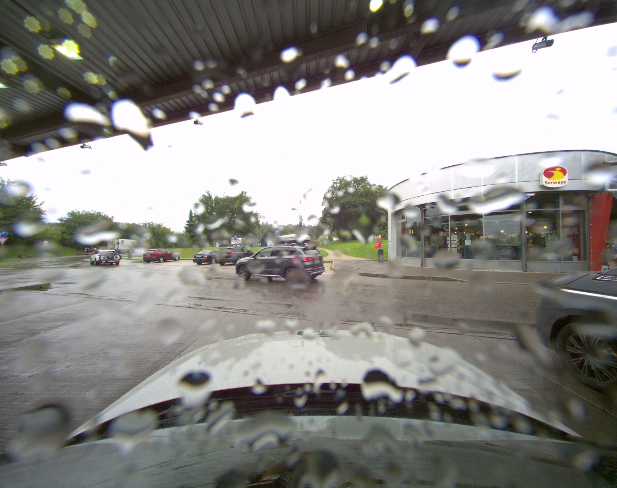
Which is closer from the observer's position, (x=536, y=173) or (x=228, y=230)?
(x=536, y=173)

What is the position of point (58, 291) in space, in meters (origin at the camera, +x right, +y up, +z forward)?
(-8.86, -1.69, 8.04)

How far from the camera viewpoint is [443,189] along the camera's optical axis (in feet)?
41.0

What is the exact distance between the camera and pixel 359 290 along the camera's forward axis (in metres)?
7.90

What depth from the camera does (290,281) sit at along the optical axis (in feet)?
31.8

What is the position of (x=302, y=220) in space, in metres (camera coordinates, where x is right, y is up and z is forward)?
(-1.01, 2.23, 23.16)

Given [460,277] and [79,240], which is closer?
[460,277]

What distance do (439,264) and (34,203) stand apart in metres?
66.8

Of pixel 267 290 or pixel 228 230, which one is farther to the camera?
pixel 228 230

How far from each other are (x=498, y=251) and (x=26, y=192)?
68012mm

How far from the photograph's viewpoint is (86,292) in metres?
8.06

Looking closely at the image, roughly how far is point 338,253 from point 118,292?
22.2 meters

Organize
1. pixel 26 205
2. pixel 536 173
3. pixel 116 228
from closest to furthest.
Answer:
pixel 536 173 → pixel 26 205 → pixel 116 228

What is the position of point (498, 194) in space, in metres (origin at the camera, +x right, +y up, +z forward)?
(9.09, 2.33, 11.33)

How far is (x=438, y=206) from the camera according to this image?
47.1 ft

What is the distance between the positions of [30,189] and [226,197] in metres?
33.9

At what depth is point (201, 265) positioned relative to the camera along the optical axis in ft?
70.3

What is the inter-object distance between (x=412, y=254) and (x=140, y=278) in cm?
1524

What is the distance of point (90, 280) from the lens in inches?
437

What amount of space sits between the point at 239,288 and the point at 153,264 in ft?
71.8

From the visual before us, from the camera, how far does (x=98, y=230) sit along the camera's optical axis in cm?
5750

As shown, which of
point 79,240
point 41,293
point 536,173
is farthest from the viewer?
point 79,240

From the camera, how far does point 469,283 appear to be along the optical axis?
865 centimetres
